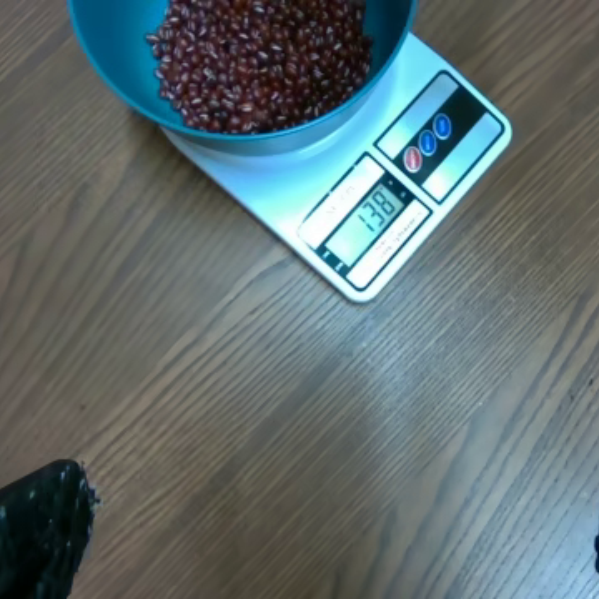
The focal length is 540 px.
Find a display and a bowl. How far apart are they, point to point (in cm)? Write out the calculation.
Display: at (380, 207), depth ≈ 32.9 cm
Bowl: at (117, 57), depth ≈ 27.5 cm
Gap in the image plane ≈ 15.3 cm
Depth gap = 32.9 - 27.5 = 5.4 cm
Distance = √(gap in the image plane² + depth gap²) = √(15.3² + 5.4²) = 16.2 cm
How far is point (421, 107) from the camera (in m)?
0.34
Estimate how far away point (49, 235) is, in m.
0.34
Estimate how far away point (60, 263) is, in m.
0.34
